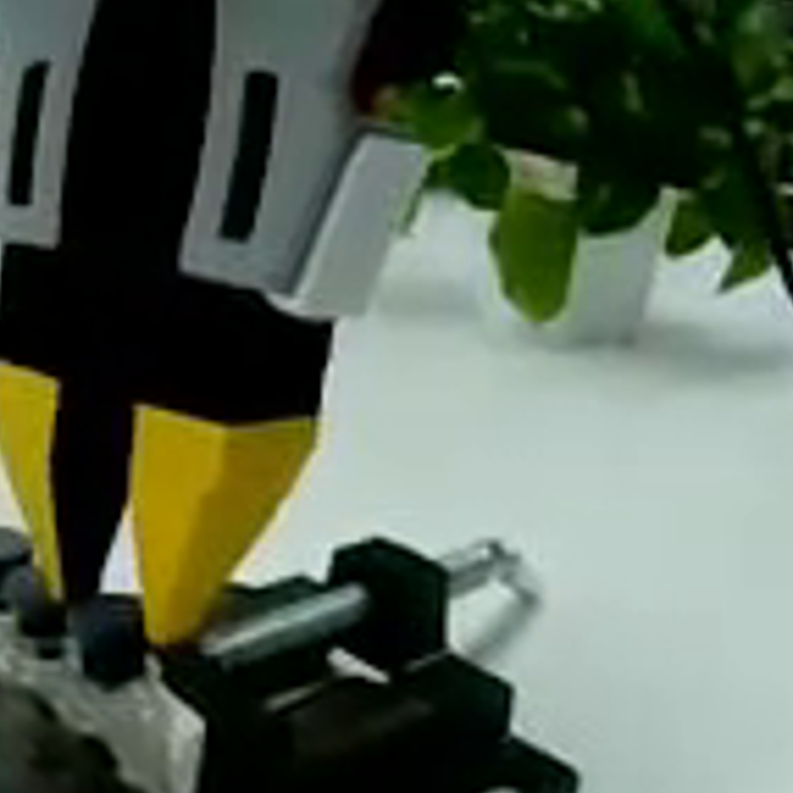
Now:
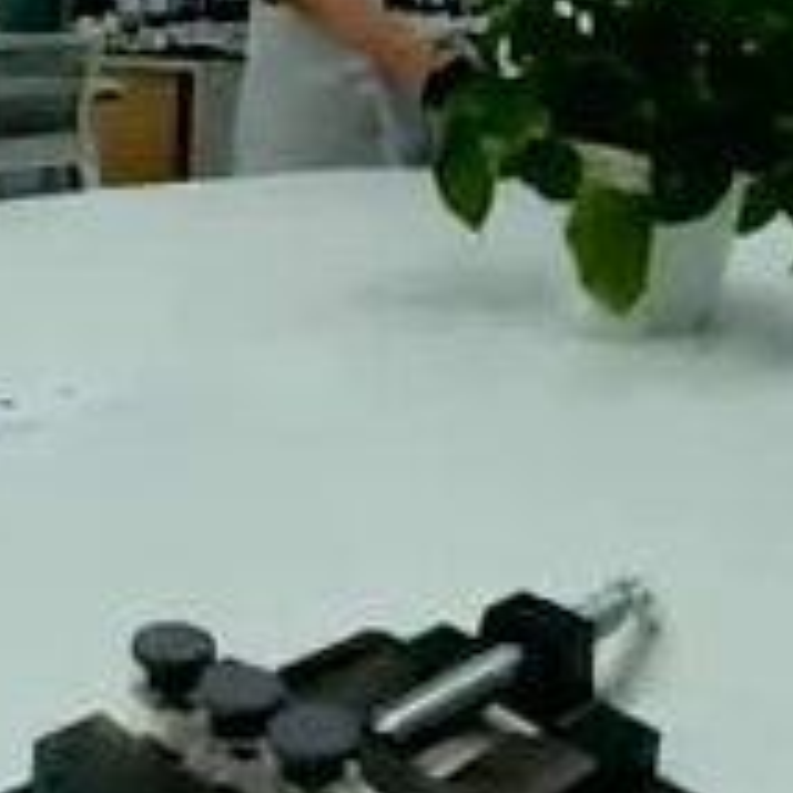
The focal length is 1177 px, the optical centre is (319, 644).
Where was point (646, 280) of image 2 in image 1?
[567, 290]
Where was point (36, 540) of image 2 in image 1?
out of view
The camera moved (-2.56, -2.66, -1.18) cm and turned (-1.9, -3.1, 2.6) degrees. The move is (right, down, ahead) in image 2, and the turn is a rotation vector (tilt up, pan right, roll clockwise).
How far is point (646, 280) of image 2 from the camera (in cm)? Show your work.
In image 1: (567, 290)
Lens distortion: too large to triangulate
Depth by eye ≈ 75.9 cm
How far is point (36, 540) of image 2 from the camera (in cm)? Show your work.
In image 1: out of view, so can't triangulate
Depth by eye ≈ 45.7 cm
